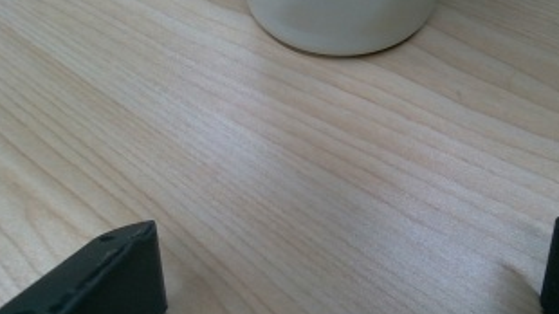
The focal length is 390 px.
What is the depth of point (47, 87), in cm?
12.9
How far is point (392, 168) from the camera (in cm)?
11.5
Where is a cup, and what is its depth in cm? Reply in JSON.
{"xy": [334, 20], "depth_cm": 12.3}
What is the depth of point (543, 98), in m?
0.127
